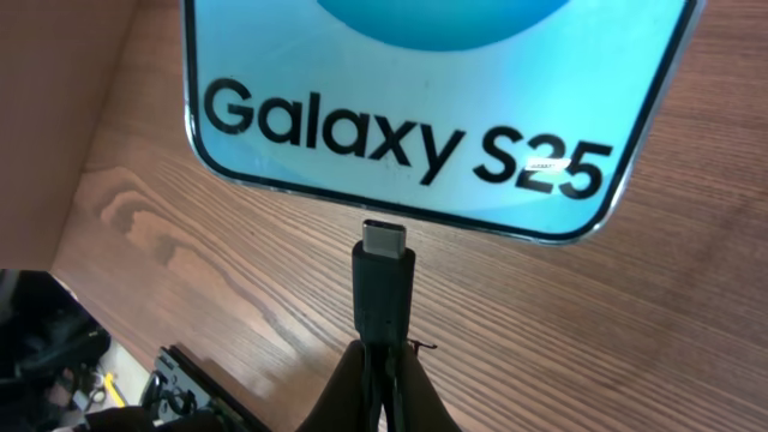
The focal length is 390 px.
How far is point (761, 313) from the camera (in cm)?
24.6
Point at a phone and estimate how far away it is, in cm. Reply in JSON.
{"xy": [454, 113], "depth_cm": 5.9}
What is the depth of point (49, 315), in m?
1.94
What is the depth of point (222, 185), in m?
0.52
